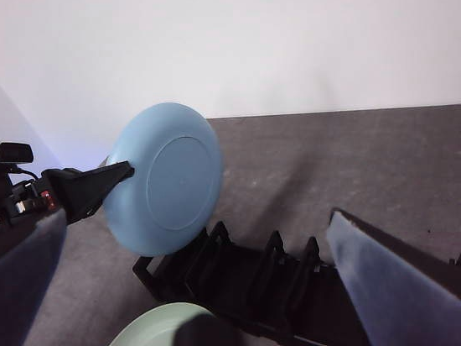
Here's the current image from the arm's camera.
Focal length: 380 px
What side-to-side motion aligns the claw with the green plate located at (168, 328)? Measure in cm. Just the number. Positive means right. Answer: -3.9
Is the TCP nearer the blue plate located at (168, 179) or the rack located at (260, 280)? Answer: rack
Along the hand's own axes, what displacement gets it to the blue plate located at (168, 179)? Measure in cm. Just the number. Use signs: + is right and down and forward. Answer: -3.2, 10.9, 24.5
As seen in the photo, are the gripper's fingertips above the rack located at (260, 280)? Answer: yes
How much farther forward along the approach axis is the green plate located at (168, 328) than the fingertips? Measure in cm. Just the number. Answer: 26.0
